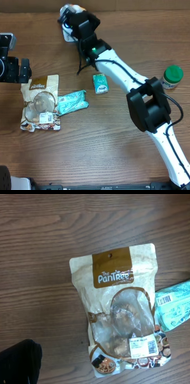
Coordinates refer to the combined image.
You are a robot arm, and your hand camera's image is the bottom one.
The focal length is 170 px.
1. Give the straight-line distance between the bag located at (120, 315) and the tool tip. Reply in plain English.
From the fingertips, the distance to the bag located at (120, 315) comes to 20.6 cm.
